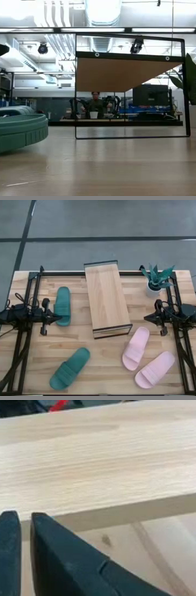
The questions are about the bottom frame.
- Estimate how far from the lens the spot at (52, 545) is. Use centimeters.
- Around 8.5 centimeters.
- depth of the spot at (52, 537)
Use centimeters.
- Looks like 8.9 centimeters.
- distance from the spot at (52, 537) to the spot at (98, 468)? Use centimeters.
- 16.4 centimeters or so.
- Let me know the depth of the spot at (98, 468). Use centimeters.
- 25.1 centimeters.
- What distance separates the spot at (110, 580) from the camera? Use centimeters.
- I'd say 7.2 centimeters.
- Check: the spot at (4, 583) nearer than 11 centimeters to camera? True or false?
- true
